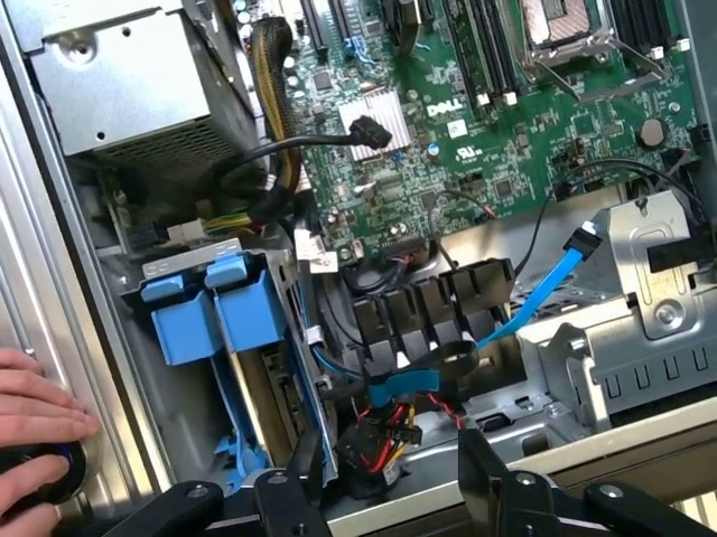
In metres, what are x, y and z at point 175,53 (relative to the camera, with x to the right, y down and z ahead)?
(-0.075, -0.091, 0.179)

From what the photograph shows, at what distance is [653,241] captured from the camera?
261mm

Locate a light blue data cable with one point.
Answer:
[538, 297]

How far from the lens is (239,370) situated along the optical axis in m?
0.196

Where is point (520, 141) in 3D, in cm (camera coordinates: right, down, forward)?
(12.4, -10.1, 33.5)

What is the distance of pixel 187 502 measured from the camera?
0.089 meters

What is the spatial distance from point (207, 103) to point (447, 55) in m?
0.217

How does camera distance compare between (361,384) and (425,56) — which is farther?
(425,56)

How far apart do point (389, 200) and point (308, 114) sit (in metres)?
0.087

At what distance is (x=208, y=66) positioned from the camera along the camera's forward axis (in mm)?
212

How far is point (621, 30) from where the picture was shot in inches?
13.02

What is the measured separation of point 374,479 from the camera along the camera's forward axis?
219 mm

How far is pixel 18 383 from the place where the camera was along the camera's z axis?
0.315 m

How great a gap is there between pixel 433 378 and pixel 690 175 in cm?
33.2

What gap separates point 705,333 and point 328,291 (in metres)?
0.250

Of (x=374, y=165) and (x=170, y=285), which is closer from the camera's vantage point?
(x=170, y=285)

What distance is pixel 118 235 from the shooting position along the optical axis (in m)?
0.201

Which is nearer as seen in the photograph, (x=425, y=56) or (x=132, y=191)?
(x=132, y=191)
